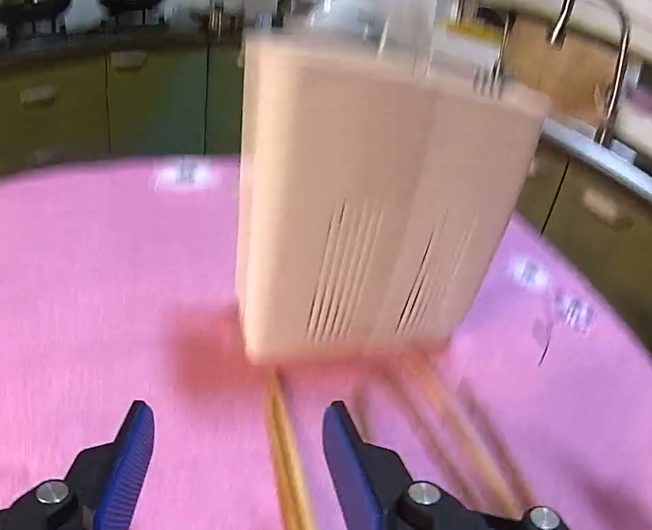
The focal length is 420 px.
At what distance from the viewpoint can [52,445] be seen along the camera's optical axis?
15.2 cm

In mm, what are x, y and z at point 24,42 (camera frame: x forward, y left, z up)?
(1076, 1006, 847)

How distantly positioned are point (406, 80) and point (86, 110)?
1429 millimetres

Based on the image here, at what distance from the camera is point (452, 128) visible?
0.169m

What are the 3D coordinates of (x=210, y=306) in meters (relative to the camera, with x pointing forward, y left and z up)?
(0.256, 0.072, -0.026)

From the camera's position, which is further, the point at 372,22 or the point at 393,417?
the point at 372,22

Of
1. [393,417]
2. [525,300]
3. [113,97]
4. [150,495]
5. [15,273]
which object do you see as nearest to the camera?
[150,495]

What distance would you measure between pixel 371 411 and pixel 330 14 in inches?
52.76

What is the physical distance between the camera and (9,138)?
1054mm

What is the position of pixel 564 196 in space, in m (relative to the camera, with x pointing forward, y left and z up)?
(0.735, -0.477, 0.142)

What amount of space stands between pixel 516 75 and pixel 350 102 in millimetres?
1313

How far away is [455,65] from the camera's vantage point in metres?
1.373

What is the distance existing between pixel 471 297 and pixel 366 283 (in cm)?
7.5

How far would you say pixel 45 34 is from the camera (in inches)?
45.92

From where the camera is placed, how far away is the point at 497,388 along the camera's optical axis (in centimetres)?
24.5

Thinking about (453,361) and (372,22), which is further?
(372,22)

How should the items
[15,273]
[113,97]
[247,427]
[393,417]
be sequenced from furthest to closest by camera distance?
[113,97]
[15,273]
[393,417]
[247,427]

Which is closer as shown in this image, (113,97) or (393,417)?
(393,417)

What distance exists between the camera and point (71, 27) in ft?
4.515

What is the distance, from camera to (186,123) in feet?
5.062

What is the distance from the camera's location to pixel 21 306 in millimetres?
219

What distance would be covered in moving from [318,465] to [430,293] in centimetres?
10.8

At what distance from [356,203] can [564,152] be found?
0.729 m
